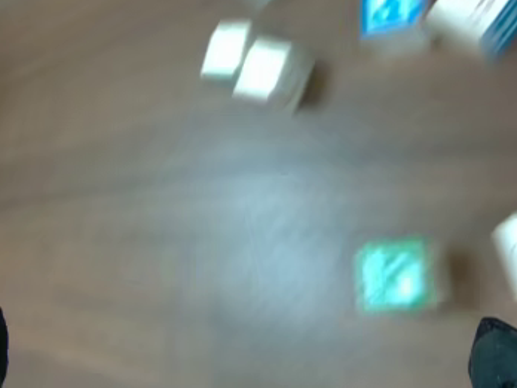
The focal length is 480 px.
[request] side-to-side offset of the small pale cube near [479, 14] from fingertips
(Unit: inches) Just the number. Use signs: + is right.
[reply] +4.3
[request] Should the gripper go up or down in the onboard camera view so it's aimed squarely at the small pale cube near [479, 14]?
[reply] up
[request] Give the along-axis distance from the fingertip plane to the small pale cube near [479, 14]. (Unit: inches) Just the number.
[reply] 6.3
